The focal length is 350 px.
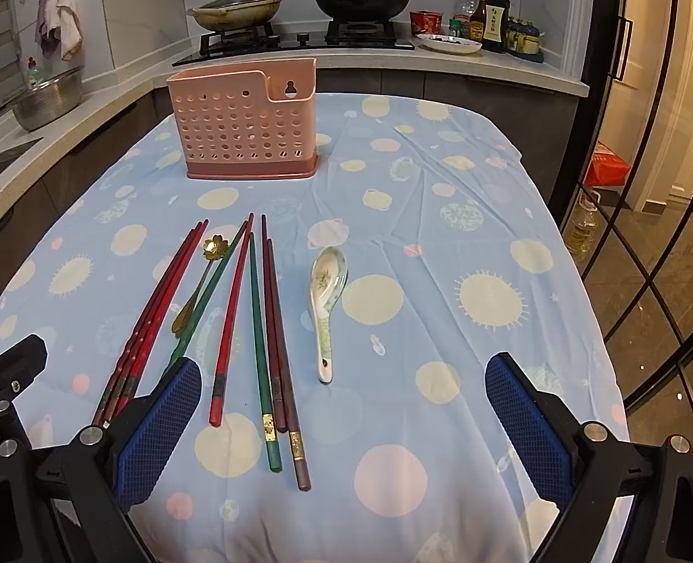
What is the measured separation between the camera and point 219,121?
377mm

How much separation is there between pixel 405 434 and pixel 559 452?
16.1 cm

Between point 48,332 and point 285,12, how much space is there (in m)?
1.431

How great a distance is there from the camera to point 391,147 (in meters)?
0.491

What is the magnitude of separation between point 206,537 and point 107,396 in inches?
5.31

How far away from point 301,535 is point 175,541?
0.268 feet

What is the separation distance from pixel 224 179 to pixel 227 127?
7.5 centimetres

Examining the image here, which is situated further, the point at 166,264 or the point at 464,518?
the point at 166,264

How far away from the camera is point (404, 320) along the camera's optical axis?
0.916 ft

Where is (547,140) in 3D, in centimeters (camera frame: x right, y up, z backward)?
(63.7, 43.7, -91.1)

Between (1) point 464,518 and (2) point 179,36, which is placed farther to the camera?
(2) point 179,36

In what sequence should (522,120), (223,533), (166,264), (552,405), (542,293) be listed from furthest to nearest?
1. (522,120)
2. (166,264)
3. (542,293)
4. (223,533)
5. (552,405)

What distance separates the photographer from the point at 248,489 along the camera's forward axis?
185 mm

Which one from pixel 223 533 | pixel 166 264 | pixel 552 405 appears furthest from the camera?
pixel 166 264

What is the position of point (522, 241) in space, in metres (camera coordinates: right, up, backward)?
(0.192, 0.041, -0.348)

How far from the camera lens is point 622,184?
1.138 metres

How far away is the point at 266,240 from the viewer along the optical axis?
34.5cm

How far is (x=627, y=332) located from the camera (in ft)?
3.837

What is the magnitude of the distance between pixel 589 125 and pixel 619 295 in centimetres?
86.5

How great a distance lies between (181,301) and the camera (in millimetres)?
291

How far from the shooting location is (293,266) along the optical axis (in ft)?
1.054

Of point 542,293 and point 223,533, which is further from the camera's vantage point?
point 542,293

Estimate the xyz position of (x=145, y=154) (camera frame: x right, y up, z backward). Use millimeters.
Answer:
(-348, 214, -504)
